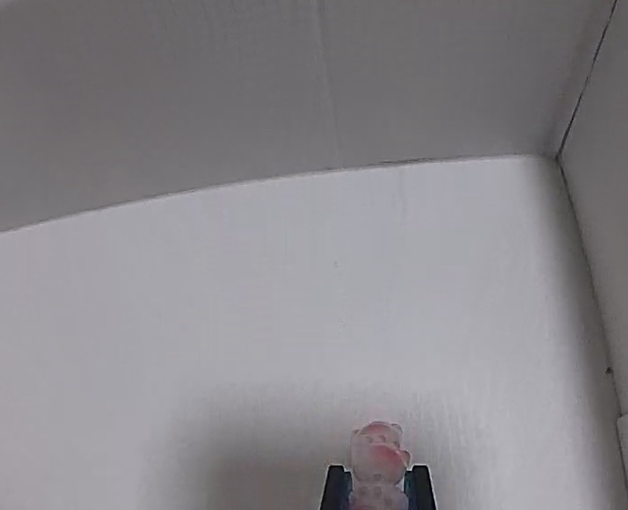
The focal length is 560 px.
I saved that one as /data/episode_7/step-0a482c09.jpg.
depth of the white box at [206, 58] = 17.3 cm.
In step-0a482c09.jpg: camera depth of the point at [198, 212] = 23.0 cm.
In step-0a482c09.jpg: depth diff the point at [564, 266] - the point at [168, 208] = -3.5 cm.
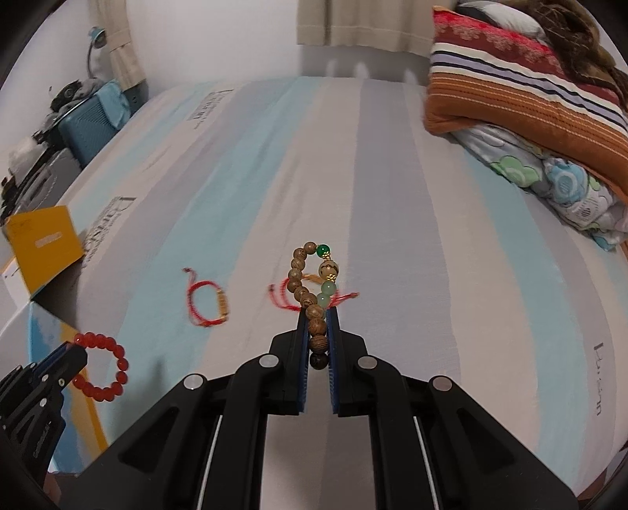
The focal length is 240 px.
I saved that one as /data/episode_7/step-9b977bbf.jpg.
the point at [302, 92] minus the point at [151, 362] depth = 44.9 cm.
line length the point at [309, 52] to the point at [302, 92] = 25.1 cm.
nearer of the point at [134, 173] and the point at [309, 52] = The point at [134, 173].
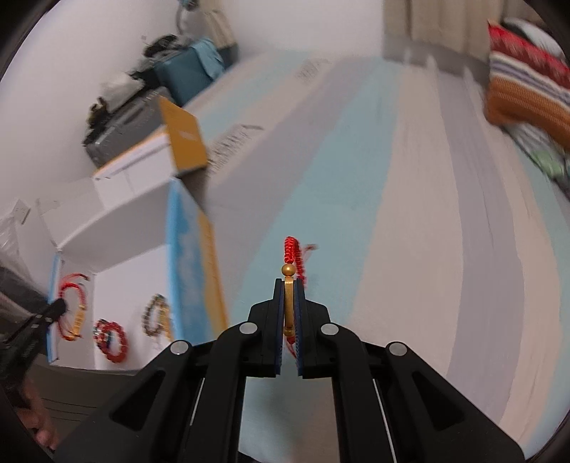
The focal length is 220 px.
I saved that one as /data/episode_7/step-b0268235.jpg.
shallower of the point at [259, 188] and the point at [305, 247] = The point at [305, 247].
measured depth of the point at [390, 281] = 26.3 cm.
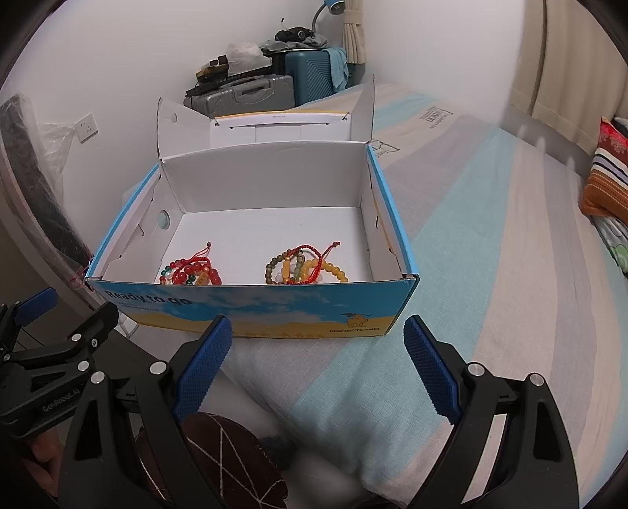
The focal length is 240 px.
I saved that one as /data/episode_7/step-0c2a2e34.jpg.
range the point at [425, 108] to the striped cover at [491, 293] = 94.9 cm.
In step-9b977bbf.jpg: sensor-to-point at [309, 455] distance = 18.0 cm.
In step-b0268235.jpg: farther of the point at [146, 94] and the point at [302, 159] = The point at [146, 94].
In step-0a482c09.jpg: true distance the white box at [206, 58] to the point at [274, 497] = 14.7 cm.
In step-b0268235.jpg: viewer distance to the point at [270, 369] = 6.1 cm.
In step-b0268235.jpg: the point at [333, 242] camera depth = 31.1 cm.
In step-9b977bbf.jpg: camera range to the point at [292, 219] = 37.1 cm.
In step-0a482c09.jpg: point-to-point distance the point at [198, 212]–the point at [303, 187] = 4.4 cm.
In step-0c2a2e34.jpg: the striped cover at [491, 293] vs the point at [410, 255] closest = The point at [410, 255].
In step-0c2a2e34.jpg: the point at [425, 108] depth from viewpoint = 86.2 cm.
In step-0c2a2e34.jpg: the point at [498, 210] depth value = 43.3 cm.
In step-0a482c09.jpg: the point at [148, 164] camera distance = 21.7 cm.
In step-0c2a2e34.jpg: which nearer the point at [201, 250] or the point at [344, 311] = The point at [344, 311].
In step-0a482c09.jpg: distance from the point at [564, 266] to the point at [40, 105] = 20.1 cm.
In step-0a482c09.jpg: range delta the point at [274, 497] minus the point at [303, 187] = -5.1 cm.
